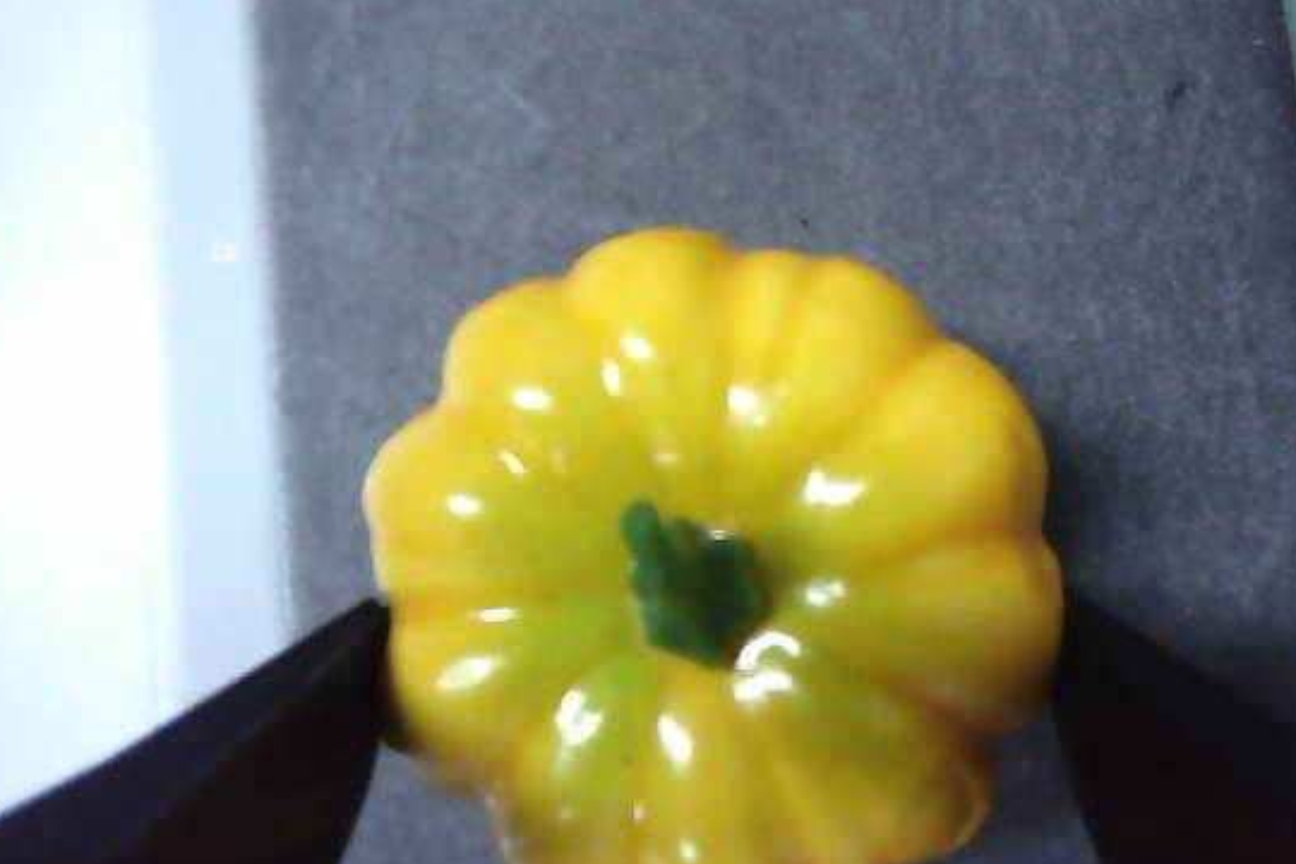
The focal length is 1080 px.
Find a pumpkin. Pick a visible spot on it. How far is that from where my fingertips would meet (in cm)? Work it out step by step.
Where the fingertips would meet: at (723, 632), depth ≈ 12.3 cm
Pumpkin: at (711, 582), depth ≈ 10.1 cm
Ahead = object depth - fingertip depth = 10.1 - 12.3 = -2.2 cm
Right of the fingertips ≈ -0.1 cm
Down from the fingertips ≈ -1.0 cm
Straight-line distance = √(ahead² + right² + down²) = √((-2.2)² + (-0.1)² + (-1.0)²) = 2.4 cm
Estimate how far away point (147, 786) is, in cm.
8.3
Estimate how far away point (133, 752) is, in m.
0.088
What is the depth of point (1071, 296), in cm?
16.1
